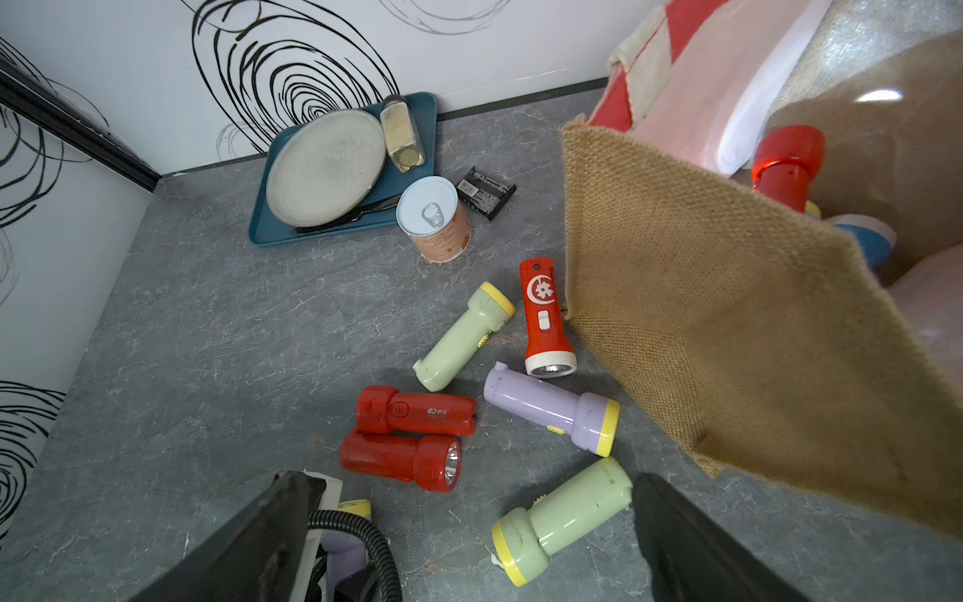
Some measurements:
**Is the small black packet aligned with the gripper's pointing axis to within 3 centimetres? True or false?**
true

**Would a robot that picked up the green flashlight at [529, 534] and carried it to the small black packet need to move it farther from the camera or closer to the camera?**
farther

**would the gripper's fingertips end up short of the lilac flashlight at [583, 417] after going 10 centimetres forward? True or false?**
true

